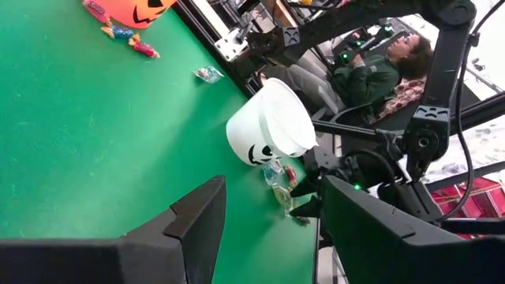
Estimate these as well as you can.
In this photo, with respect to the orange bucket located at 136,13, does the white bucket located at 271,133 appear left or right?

Right

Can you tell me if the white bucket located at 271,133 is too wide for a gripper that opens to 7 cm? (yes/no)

Yes

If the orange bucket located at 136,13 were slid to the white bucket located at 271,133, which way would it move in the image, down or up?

Down

